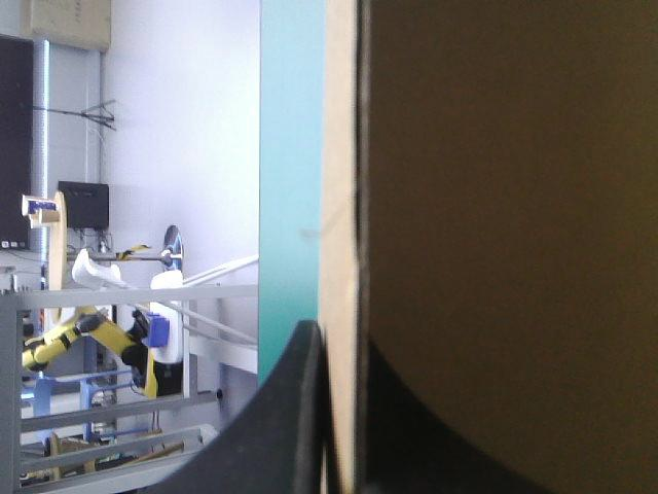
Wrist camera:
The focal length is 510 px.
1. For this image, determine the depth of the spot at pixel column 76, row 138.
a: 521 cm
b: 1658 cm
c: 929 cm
a: 521 cm
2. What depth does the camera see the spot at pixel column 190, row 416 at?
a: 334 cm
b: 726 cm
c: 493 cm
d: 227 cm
a: 334 cm
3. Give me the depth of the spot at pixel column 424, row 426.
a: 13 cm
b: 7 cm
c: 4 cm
b: 7 cm
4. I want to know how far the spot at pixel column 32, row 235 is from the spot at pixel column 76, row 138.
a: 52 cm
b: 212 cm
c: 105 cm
c: 105 cm
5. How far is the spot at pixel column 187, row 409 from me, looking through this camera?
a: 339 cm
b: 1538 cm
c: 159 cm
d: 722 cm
a: 339 cm
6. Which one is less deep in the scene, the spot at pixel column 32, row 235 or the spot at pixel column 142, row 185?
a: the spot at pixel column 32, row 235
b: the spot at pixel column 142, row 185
b: the spot at pixel column 142, row 185
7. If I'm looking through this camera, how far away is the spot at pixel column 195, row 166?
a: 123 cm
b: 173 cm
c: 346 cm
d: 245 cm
c: 346 cm
